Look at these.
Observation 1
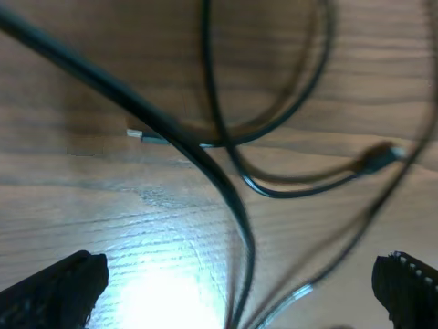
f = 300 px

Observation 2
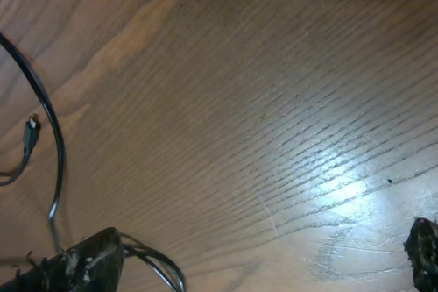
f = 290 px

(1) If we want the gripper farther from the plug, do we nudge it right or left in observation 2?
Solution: Right.
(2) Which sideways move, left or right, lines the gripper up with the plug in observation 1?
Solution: Right.
